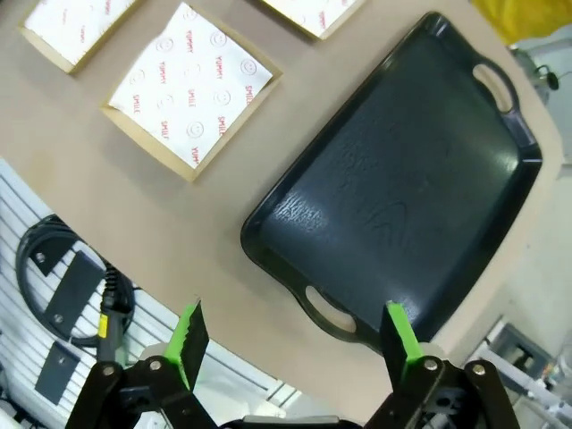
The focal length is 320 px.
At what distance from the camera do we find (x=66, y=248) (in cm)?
43.2

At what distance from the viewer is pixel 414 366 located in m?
0.091

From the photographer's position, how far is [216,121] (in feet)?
1.061

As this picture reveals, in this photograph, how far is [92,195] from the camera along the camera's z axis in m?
0.310

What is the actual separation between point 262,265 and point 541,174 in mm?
476

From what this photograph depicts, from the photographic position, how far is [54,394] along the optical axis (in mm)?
459

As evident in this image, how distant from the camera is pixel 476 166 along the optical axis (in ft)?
1.256

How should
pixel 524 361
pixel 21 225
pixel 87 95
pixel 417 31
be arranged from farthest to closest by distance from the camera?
1. pixel 524 361
2. pixel 21 225
3. pixel 417 31
4. pixel 87 95

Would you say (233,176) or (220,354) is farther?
(220,354)

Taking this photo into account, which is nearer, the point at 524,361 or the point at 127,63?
the point at 127,63

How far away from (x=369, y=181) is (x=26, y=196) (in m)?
0.526

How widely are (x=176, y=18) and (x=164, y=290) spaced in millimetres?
290

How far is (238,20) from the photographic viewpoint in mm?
311

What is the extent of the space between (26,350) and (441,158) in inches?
30.53

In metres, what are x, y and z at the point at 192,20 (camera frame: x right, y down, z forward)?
(-0.097, -0.209, 0.279)

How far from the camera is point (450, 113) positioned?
365 mm

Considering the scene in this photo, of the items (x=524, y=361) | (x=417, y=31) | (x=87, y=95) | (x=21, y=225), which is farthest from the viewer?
(x=524, y=361)

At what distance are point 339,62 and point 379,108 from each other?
71 millimetres

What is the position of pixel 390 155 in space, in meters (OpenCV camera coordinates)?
(0.119, -0.078, 0.356)

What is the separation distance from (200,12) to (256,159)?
18.4 centimetres

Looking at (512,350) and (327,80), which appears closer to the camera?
(327,80)

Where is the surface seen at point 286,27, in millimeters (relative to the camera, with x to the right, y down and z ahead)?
(-1, -221, 322)

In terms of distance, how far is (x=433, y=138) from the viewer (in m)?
0.364
